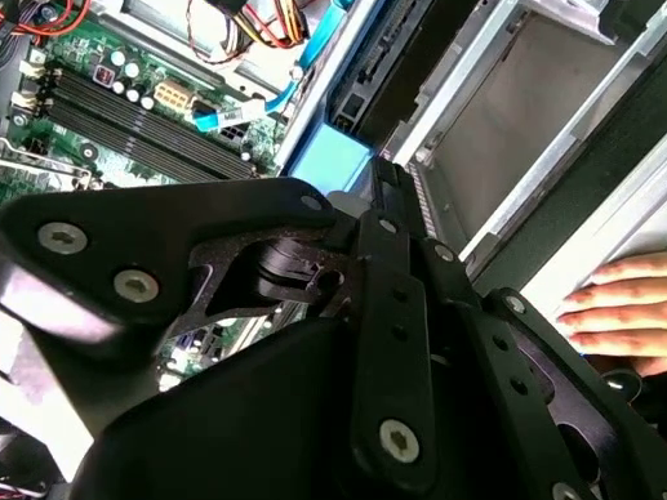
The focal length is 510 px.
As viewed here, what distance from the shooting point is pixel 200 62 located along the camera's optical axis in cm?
30.8

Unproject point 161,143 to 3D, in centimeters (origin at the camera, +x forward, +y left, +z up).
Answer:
(32.4, 10.9, 6.8)

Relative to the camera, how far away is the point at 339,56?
17.4 cm

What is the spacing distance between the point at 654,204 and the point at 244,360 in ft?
1.283

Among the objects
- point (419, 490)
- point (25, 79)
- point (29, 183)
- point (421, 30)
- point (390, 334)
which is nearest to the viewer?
point (419, 490)

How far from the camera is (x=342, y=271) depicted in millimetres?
116

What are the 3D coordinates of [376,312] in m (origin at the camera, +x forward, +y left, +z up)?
(0.087, -0.007, -0.010)

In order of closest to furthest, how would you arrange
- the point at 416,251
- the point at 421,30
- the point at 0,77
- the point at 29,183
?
the point at 416,251, the point at 421,30, the point at 0,77, the point at 29,183

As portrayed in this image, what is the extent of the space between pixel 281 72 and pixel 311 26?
34 mm

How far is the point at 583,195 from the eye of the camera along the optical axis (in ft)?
0.565

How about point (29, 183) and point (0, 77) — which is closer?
point (0, 77)

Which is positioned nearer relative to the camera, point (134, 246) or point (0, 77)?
point (134, 246)

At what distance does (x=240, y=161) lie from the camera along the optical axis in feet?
1.076

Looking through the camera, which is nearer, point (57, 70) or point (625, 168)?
point (625, 168)

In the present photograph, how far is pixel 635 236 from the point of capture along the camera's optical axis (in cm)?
38.6

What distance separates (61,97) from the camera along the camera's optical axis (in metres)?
0.311

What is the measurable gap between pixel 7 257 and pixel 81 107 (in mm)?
284

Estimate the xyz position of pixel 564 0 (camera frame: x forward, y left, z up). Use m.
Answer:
(0.166, -0.078, 0.085)

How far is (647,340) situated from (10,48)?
0.468 metres

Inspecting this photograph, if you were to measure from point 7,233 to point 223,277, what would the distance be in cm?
4.4

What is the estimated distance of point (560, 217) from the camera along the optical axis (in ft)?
0.582

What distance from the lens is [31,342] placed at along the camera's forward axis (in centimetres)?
7.0

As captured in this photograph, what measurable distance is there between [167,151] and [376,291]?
0.272 metres
